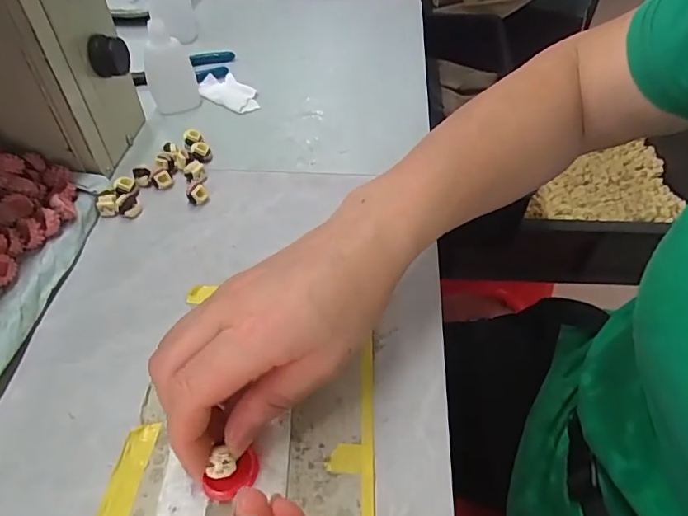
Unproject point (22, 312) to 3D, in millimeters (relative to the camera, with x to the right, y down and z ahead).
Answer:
(-196, 33, 297)

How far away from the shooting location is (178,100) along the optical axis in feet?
1.560

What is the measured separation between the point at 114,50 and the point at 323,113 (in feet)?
0.616

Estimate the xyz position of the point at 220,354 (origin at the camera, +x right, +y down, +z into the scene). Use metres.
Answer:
(-0.052, 0.041, 0.204)

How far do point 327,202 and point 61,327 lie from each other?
0.651ft

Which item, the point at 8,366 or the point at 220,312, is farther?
the point at 8,366

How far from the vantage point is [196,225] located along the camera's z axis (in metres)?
0.365

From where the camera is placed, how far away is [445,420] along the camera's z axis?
0.258 meters

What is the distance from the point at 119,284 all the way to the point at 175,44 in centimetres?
25.2

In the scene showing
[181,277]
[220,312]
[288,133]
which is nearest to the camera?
[220,312]

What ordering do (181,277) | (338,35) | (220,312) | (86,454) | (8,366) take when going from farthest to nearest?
(338,35), (181,277), (8,366), (86,454), (220,312)

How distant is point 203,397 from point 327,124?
1.063 ft

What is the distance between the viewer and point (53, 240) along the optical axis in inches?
13.35

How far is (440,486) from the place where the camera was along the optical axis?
23.5 centimetres

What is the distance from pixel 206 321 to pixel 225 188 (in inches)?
7.90

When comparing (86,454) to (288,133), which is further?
(288,133)

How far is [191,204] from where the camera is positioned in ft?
1.246

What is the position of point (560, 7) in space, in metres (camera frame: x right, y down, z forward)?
(0.427, -0.494, 0.959)

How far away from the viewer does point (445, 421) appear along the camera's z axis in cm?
25.7

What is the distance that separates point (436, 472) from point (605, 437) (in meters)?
0.117

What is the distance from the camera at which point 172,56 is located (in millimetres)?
452

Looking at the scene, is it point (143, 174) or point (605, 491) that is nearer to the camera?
point (605, 491)

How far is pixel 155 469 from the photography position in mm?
241
